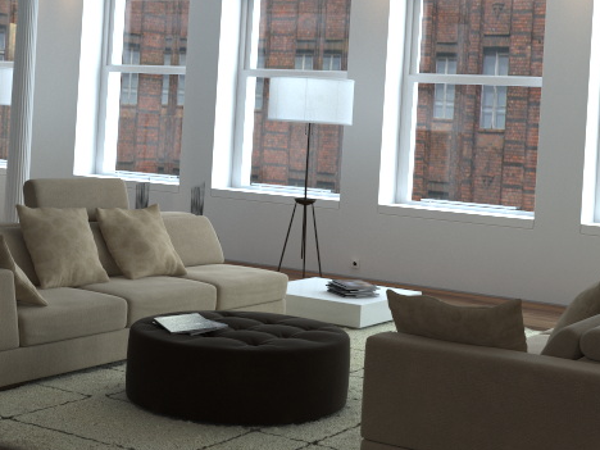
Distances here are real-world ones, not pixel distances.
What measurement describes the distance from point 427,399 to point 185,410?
138cm

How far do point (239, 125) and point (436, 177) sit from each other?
2.20m

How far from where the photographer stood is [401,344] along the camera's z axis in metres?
4.10

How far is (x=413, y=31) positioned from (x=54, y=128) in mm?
4159

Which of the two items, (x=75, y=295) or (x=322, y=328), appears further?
(x=75, y=295)

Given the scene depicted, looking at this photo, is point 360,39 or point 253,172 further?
point 253,172

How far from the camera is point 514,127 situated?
967cm

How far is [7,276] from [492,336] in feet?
7.88

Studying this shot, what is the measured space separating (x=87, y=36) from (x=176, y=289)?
20.1 ft

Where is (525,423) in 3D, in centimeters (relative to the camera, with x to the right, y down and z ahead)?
(75, 66, 386)

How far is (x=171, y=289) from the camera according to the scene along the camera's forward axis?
6.44m

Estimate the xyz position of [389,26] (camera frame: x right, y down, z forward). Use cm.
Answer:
(79, -175, 991)

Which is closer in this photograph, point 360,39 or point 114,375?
point 114,375

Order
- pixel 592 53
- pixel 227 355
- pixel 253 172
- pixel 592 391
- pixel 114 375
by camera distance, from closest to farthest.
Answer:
pixel 592 391 → pixel 227 355 → pixel 114 375 → pixel 592 53 → pixel 253 172

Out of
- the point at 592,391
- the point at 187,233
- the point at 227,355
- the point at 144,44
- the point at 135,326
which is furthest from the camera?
the point at 144,44

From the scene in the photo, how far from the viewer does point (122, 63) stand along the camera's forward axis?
39.4 ft

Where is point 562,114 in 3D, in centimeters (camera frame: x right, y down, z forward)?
(212, -89, 911)

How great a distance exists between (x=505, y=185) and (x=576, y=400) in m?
6.12

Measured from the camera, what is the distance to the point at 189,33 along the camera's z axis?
11.1 m

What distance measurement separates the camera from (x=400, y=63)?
10153 millimetres

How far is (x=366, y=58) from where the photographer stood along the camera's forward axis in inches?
395

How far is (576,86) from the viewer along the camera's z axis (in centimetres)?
902

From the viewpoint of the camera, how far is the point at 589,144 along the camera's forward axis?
908cm
